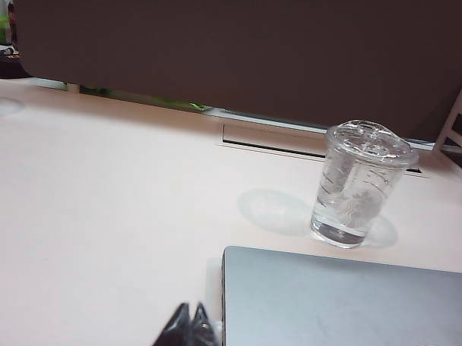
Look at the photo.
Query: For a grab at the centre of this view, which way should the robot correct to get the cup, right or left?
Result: right
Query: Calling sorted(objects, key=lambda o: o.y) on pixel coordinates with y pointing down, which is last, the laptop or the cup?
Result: the laptop
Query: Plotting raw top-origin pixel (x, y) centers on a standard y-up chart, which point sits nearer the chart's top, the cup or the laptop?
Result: the laptop
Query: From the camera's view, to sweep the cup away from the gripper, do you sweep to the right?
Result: yes
